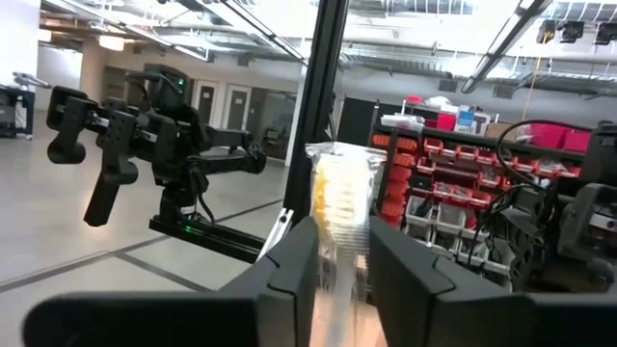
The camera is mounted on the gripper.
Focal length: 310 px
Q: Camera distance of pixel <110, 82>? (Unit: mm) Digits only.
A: 4965
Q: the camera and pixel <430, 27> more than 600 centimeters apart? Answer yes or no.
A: no
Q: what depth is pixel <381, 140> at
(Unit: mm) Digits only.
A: 2436
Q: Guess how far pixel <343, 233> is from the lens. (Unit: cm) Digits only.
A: 10.2
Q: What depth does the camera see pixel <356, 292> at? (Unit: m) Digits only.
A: 0.099
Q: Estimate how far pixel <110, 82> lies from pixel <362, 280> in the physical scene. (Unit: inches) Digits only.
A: 238.0
